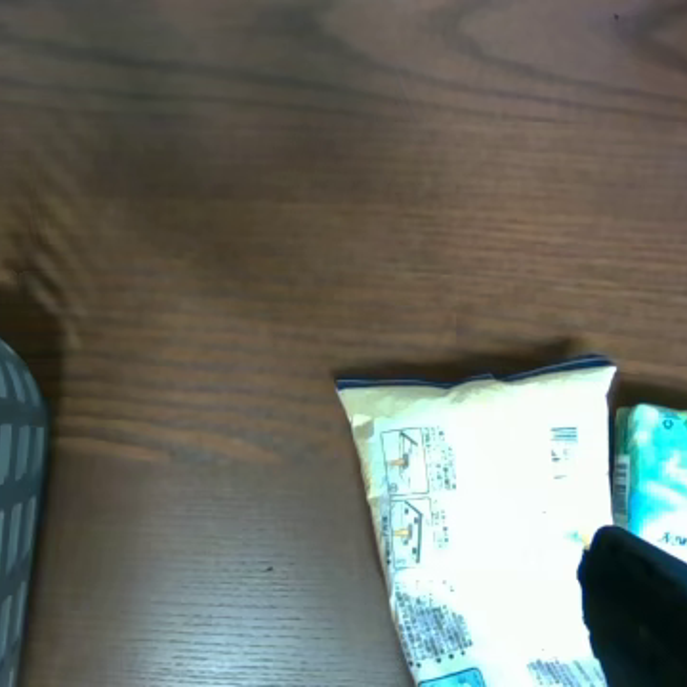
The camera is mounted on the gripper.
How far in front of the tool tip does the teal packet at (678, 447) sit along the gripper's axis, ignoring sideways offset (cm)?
17.5

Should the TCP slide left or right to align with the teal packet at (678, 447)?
right

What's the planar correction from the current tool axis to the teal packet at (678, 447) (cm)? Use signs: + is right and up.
19.4, -10.3

